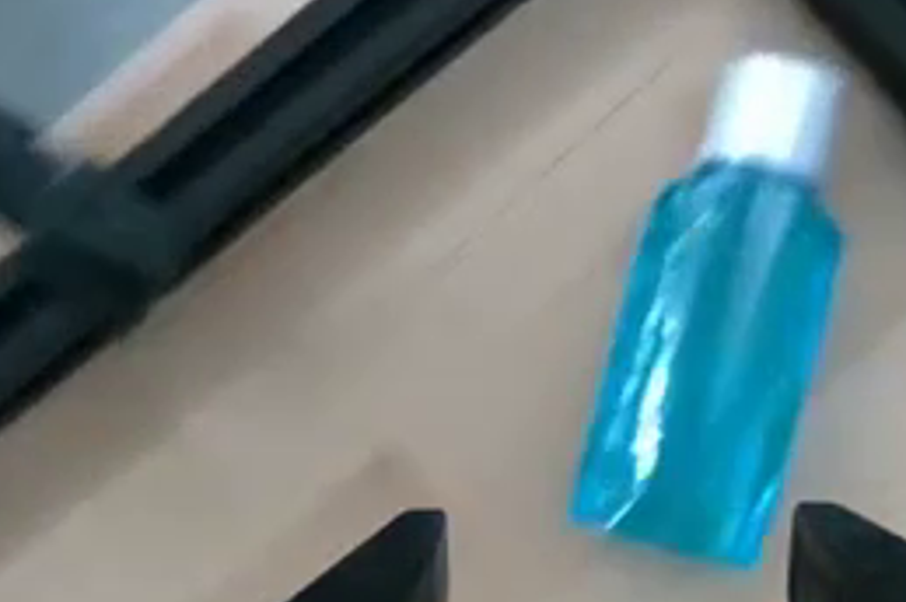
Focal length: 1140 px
**Using screen coordinates where y increases downward, is the dy needed to move a cursor from the white cap located at (774,99) to the blue bottle located at (722,323) negative or positive? Format: JSON**
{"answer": "positive"}

**Using clock directions with 12 straight ahead, is the white cap located at (774,99) nearer 9 o'clock or 3 o'clock for someone in front of the camera facing it? Format: JSON**
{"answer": "9 o'clock"}

**A scan reads the image's pixels row by row starting from the top. Which does it reach first, the white cap located at (774,99) or the blue bottle located at (722,323)? Format: JSON**
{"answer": "the white cap"}

